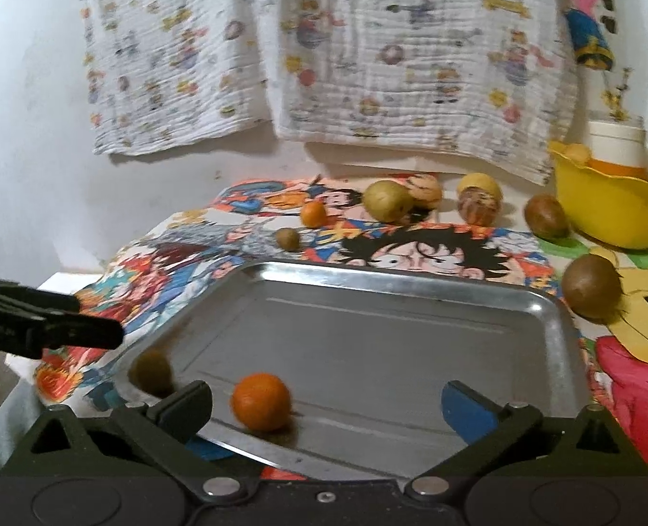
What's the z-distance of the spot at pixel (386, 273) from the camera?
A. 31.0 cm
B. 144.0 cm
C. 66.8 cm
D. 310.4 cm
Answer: A
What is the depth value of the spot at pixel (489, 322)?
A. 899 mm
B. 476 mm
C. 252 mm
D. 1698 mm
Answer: C
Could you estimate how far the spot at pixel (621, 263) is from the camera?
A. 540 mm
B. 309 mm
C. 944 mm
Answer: B
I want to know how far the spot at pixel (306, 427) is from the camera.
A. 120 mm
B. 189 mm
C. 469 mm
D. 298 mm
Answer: B
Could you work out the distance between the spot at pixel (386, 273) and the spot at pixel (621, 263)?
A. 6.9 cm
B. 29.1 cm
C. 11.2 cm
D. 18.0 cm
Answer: B
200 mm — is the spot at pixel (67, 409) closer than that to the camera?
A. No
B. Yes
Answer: B
